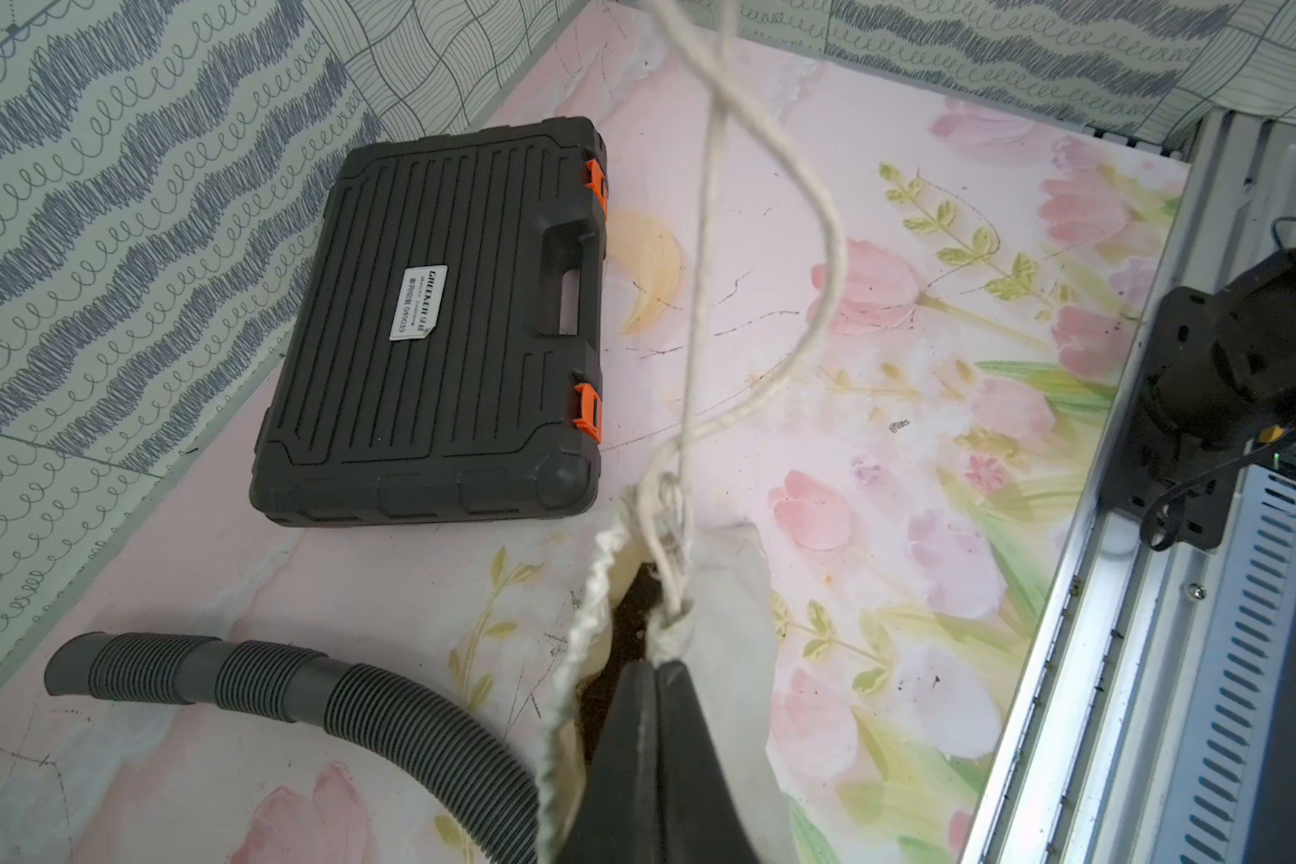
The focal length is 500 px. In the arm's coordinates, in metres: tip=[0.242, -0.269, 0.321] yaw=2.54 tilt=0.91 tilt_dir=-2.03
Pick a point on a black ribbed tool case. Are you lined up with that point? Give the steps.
Black ribbed tool case: pixel (435, 410)
Spot straight below the gripper: (728, 660)
Error right in the picture ≈ -0.213 m
Error up in the picture ≈ 0.168 m
Picture right, in the arm's axes = (cos(yaw), sin(yaw)) = (cos(2.54), sin(2.54)) = (-0.824, 0.566)
Picture up, in the arm's axes = (-sin(yaw), cos(yaw)) = (-0.566, -0.824)
Move = error right × picture right + error up × picture up = -0.213 × (-0.824, 0.566) + 0.168 × (-0.566, -0.824) = (0.080, -0.259) m
Target = tip + move = (0.242, -0.269) + (0.080, -0.259) = (0.322, -0.528) m
Length of the move = √(0.080² + (-0.259)²) = 0.271 m
Lined up (within 0.02 m)? 0.271 ≥ 0.02, so no
